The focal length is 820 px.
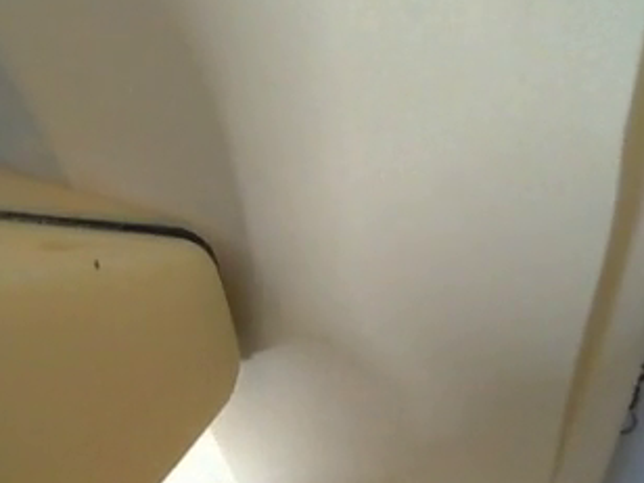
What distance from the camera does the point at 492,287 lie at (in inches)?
2.51

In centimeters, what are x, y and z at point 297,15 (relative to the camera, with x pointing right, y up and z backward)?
(-0.2, 1.8, -6.8)

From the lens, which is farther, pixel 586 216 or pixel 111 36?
pixel 111 36

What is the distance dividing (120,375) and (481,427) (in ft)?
0.098

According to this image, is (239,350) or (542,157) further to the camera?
(239,350)

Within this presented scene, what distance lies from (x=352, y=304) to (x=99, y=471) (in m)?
0.026

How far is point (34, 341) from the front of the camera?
2.30 inches

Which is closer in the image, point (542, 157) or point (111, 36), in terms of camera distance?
point (542, 157)

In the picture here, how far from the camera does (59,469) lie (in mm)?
60

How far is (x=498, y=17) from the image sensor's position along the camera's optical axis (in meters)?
0.059

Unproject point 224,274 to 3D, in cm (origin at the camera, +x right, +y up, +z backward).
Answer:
(-1.0, -0.3, -8.0)

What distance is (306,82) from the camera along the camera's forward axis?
0.227 feet

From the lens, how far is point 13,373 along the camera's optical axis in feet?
0.187

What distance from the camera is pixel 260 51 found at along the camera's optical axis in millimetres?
71

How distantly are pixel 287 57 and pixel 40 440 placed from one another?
0.037m

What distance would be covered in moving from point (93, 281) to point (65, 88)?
0.109 feet

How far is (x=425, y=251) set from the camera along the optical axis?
0.067 metres

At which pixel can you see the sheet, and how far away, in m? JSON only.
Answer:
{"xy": [433, 147], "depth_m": 0.064}
